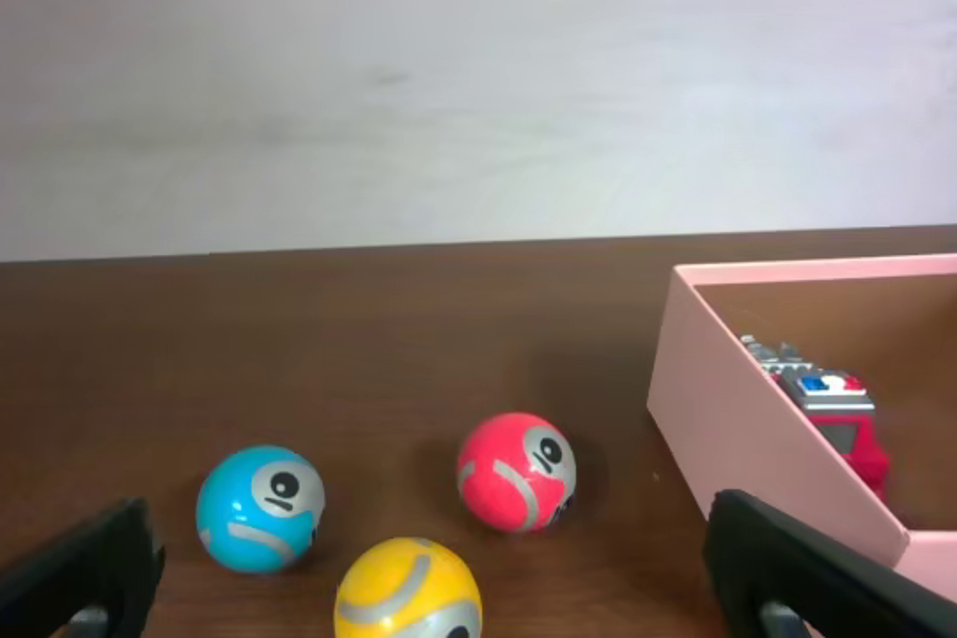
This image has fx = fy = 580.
Would you mind estimating how wide the red ball @ (516, 468) is? Round it. Use a full sentence. The real-world width of the red ball @ (516, 468) is close to 6 cm.
Does a 7.1 cm opening suffice to grasp the blue ball @ (261, 505) across its width? Write 1 for yes and 0 for no. 1
Estimate the camera's range to the blue ball @ (261, 505). Round it. Use a full sentence. The distance from the camera to the blue ball @ (261, 505) is 25 cm.
Need to know the nearer one: the yellow ball @ (406, 592) or the red ball @ (516, 468). Use a full sentence. Comparing how far the yellow ball @ (406, 592) and the red ball @ (516, 468) are from the camera, the nearer is the yellow ball.
